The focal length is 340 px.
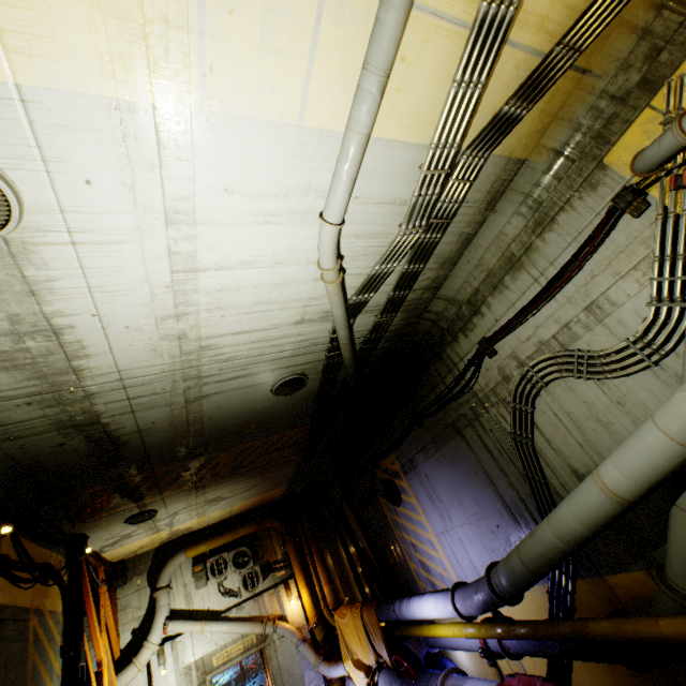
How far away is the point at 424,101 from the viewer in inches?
142

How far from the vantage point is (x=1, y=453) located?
5.24 meters

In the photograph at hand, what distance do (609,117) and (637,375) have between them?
3.34 meters

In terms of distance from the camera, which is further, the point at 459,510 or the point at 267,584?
the point at 267,584

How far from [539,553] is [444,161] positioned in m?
5.45

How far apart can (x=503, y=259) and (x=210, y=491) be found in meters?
10.5

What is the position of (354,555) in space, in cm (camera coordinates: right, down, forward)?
(45, 846, 1364)

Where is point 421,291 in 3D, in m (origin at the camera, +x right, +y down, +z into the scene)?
(1.51, -1.00, 6.58)

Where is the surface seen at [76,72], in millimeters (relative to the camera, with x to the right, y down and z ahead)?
(-1860, -1889, 2395)

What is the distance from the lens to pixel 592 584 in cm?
551

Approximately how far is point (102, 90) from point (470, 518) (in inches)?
355

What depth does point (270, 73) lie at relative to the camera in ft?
9.39

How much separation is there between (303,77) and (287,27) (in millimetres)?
358

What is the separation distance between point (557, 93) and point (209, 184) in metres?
4.34

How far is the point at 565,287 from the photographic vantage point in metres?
5.14

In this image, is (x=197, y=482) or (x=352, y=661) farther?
(x=352, y=661)

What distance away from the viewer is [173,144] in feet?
9.76

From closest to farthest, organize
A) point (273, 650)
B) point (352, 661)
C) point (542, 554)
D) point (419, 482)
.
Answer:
1. point (542, 554)
2. point (419, 482)
3. point (352, 661)
4. point (273, 650)

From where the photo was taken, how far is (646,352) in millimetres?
4344

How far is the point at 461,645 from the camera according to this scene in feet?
24.6

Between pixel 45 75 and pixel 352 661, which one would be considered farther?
pixel 352 661

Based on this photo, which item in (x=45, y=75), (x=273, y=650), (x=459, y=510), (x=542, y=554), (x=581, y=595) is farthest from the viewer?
(x=273, y=650)

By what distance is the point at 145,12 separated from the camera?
2.31 m
